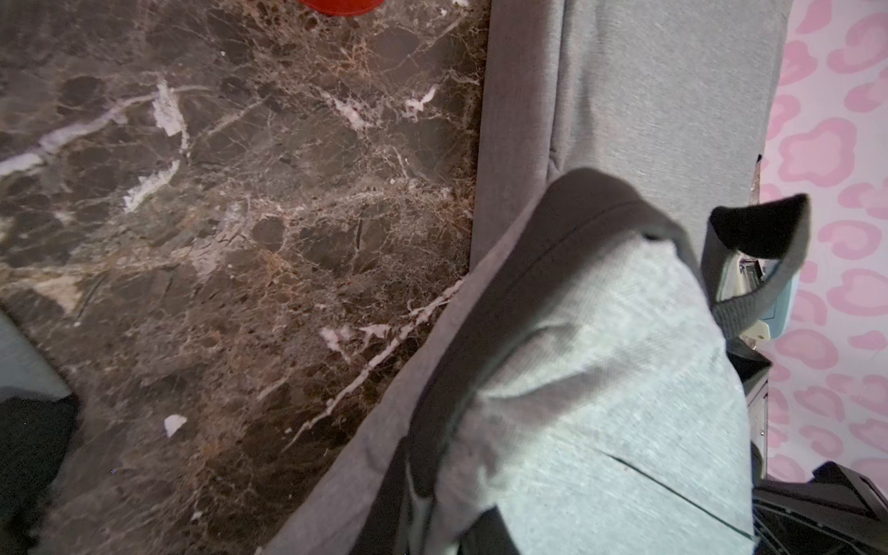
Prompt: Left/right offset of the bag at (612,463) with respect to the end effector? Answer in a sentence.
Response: The lateral shift required before the jaws line up with the bag at (612,463) is 0.059 m to the right.

